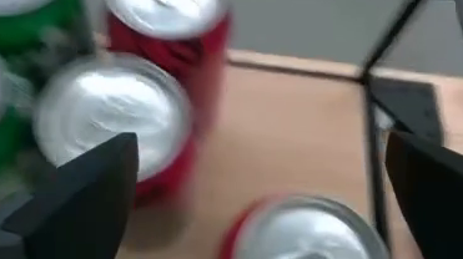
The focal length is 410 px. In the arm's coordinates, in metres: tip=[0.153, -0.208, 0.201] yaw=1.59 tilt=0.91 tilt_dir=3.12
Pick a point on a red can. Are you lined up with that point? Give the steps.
Red can: pixel (311, 255)
Going straight down, the gripper lands at: (255, 204)
Offset right in the image ≈ 0.019 m
Offset up in the image ≈ -0.018 m
Image right, in the arm's axes = (cos(yaw), sin(yaw)) = (cos(1.59), sin(1.59)) = (-0.019, 1.000)
Image up, in the arm's axes = (-sin(yaw), cos(yaw)) = (-1.000, -0.019)
Move = offset right × image right + offset up × image up = 0.019 × (-0.019, 1.000) + (-0.018) × (-1.000, -0.019) = (0.018, 0.019) m
New position = tip + move = (0.153, -0.208) + (0.018, 0.019) = (0.171, -0.189) m
Length of the move = √(0.018² + 0.019²) = 0.026 m
Lined up (within 0.02 m)? 0.026 ≥ 0.02, so no
